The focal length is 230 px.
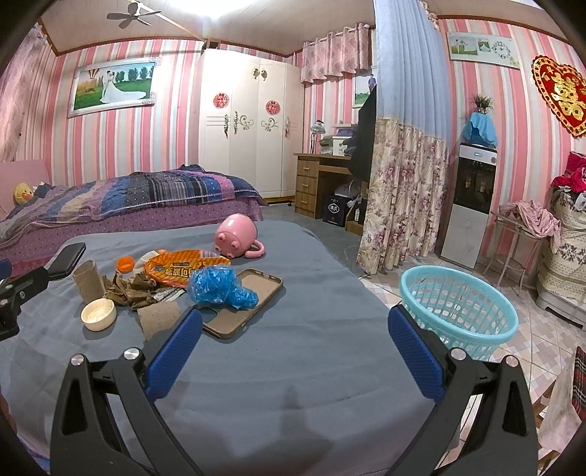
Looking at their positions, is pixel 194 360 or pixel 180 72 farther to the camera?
pixel 180 72

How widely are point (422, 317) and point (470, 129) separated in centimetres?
200.2

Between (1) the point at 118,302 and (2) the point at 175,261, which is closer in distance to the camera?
(1) the point at 118,302

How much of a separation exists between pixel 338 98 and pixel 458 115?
1.62 metres

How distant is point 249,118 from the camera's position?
262.6cm

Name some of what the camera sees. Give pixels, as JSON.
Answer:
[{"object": "brown phone case", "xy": [256, 289]}]

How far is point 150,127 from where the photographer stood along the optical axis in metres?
2.34

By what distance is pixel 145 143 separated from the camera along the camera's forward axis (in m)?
2.38

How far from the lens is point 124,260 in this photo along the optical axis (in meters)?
0.37

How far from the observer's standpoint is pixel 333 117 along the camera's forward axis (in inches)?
107.00

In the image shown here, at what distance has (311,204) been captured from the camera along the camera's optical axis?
8.559ft

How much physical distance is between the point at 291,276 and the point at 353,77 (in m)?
2.98

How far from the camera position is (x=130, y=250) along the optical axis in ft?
1.36

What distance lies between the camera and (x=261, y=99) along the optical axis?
2.62m

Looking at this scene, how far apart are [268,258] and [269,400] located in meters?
0.30

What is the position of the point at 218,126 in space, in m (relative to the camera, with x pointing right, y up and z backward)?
(-0.922, 1.398, -2.420)

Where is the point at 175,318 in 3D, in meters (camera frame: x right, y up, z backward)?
(-0.140, -0.093, -0.229)

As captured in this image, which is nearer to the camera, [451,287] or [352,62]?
[451,287]
